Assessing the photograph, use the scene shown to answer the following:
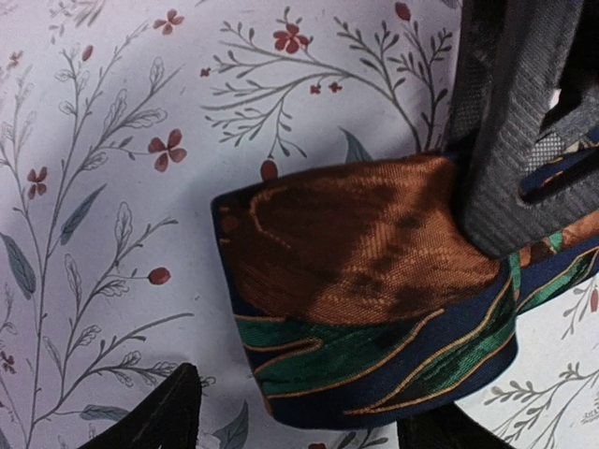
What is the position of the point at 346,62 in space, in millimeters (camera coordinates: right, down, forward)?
(17, -55, 100)

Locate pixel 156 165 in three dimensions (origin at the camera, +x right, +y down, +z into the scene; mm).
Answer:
(-47, -18, 99)

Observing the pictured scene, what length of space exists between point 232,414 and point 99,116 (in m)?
0.119

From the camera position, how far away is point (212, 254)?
0.321ft

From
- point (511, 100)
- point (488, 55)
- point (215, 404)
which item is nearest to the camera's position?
point (511, 100)

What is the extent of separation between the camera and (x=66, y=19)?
104 millimetres

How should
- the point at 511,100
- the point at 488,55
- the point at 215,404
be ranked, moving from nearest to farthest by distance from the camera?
the point at 511,100 < the point at 488,55 < the point at 215,404

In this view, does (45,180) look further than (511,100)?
Yes

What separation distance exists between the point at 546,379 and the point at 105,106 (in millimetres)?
208

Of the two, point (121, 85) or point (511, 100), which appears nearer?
point (511, 100)

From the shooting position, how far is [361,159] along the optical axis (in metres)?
0.099

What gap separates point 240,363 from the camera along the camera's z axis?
96 mm

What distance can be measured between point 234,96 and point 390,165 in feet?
0.214

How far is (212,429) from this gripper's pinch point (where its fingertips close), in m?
0.038

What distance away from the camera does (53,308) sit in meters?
0.097

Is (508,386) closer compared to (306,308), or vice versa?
(306,308)

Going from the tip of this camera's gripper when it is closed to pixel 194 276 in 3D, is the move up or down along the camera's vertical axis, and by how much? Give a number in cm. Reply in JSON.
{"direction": "up", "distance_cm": 3.4}

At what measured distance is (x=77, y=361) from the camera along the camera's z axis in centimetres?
9.6

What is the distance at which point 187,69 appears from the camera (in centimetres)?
10.1

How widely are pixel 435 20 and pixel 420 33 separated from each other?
0.011 meters

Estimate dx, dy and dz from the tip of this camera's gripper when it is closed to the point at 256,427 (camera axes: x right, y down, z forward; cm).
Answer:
(-1.4, 2.1, 0.1)

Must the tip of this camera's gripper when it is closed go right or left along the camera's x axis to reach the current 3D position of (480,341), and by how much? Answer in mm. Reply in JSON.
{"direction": "right", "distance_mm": 37}

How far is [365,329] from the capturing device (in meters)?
0.054

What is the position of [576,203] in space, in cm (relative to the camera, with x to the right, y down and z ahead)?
(5.7, -0.3, 4.8)

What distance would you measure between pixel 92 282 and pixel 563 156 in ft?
0.578

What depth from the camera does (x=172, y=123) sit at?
3.94 inches

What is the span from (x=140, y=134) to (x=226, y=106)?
32 mm
